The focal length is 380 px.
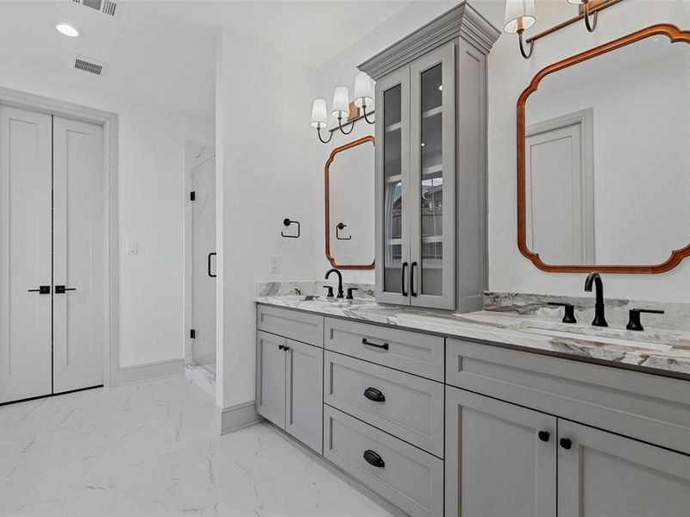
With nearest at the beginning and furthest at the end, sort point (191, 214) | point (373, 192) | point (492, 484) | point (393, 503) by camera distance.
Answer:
point (492, 484)
point (393, 503)
point (373, 192)
point (191, 214)

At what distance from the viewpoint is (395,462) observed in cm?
165

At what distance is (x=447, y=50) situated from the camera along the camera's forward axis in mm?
1797

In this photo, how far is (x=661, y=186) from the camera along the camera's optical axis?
1422 millimetres

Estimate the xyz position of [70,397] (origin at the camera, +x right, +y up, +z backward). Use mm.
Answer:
(-2293, -1161, -3102)

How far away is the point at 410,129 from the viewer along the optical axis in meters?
1.96

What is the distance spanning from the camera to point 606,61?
5.11 ft

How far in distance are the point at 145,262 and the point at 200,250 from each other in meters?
0.57

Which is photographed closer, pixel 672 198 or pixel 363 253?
pixel 672 198

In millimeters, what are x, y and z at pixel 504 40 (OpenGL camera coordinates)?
(772, 1058, -1872)

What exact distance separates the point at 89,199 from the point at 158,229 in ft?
2.02

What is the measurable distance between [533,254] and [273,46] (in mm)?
2284

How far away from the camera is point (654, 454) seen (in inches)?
39.1

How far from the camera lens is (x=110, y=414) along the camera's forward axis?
9.03ft

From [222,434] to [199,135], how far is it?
115 inches

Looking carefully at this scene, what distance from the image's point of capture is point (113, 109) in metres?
3.39

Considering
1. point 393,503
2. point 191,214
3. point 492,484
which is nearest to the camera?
point 492,484

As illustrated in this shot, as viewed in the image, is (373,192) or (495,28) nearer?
(495,28)

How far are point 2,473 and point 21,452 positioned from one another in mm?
231

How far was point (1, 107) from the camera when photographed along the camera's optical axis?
2931 mm

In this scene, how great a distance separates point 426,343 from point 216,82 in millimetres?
2196

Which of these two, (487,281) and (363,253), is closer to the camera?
(487,281)

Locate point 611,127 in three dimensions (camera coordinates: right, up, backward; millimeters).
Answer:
(1044, 514, -1534)
